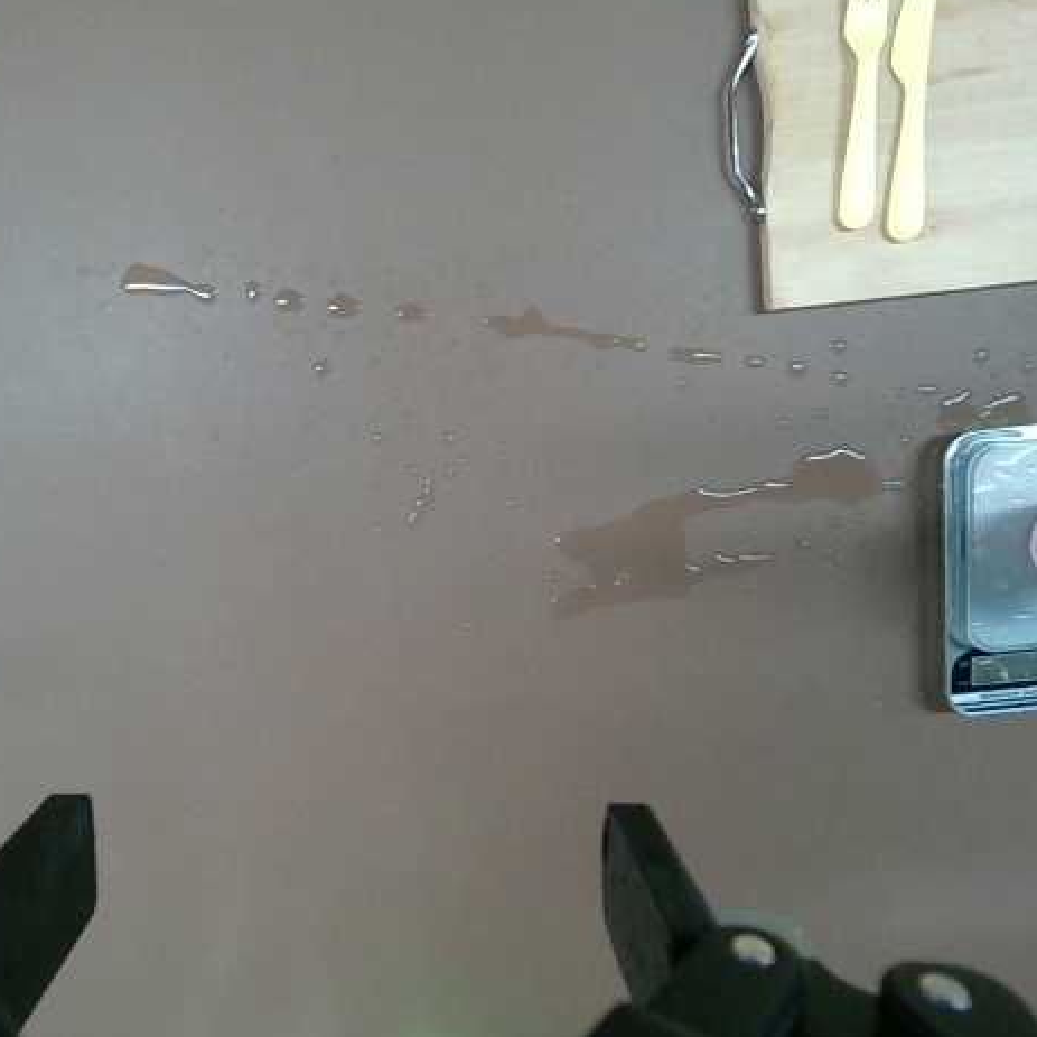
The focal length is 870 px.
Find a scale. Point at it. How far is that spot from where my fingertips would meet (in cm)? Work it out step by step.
Where the fingertips would meet: at (351, 850), depth ≈ 16.4 cm
Scale: at (1029, 641), depth ≈ 58.5 cm
Forward = object depth − fingertip depth = 58.5 − 16.4 = 42.1 cm
Right of the fingertips ≈ 43.4 cm
Down from the fingertips ≈ 1.9 cm
Distance = √(forward² + right² + down²) = √(42.1² + 43.4² + 1.9²) = 60.5 cm
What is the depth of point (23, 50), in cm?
56.3
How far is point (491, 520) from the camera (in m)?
0.614
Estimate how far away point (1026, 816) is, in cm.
64.7
